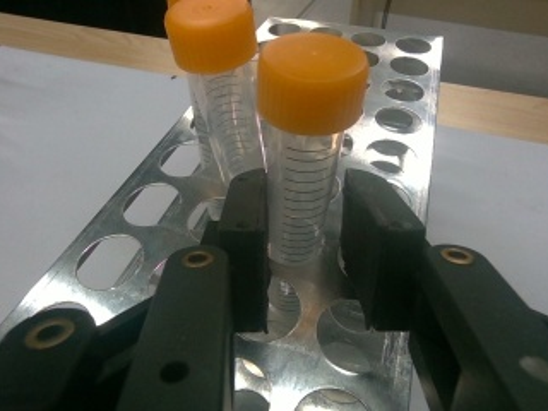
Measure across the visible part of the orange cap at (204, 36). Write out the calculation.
Real size ≈ 2.0 cm
Edges: (168, 36), (254, 36)
Size in the image = 254 − 168 = 86 px
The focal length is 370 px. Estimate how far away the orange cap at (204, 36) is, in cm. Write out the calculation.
Depth = focal length × real size ÷ size in the image = 370 × 2.0 ÷ 86 = 8.6 cm
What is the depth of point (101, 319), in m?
0.086
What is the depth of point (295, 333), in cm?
8.5
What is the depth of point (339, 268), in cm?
9.4
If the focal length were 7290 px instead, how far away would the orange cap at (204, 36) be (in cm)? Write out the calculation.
Depth = focal length × real size ÷ size in the image = 7290 × 2.0 ÷ 86 = 169.5 cm
